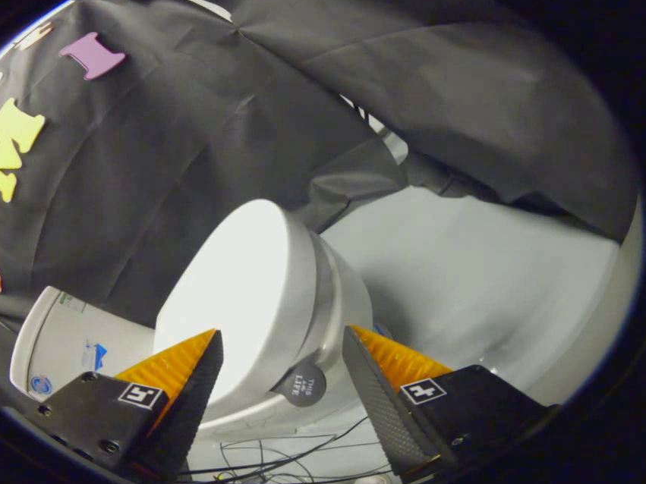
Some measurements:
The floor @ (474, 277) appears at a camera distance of 54 cm.
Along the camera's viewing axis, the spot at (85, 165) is 49 cm out.
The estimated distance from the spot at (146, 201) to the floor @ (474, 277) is 108 cm.
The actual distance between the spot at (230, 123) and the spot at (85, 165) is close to 57 cm.
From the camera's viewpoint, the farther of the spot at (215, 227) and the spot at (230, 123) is the spot at (215, 227).
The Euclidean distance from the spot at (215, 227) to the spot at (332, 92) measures 75 cm.
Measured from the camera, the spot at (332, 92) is 71 cm away.
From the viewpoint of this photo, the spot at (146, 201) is 71 cm away.
